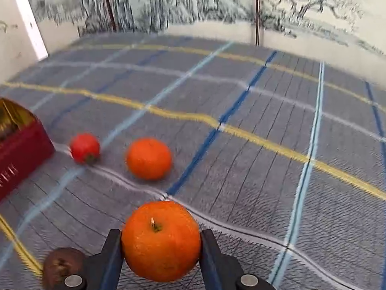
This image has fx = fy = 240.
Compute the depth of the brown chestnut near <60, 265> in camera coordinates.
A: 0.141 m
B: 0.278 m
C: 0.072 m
A
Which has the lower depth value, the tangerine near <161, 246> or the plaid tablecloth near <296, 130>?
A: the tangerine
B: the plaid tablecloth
A
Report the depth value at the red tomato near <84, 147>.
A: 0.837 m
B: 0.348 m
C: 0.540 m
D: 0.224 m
D
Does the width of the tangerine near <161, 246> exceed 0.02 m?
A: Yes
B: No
A
